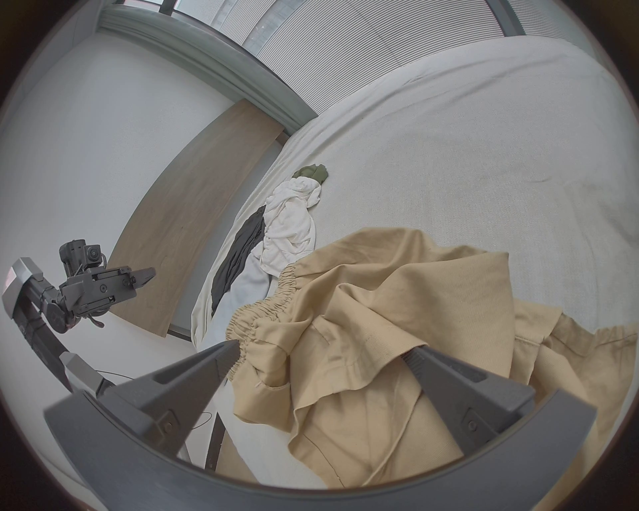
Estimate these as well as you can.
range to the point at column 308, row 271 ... 22cm
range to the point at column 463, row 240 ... 13cm
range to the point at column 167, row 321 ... 61cm
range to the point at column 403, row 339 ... 8cm
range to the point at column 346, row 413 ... 11cm
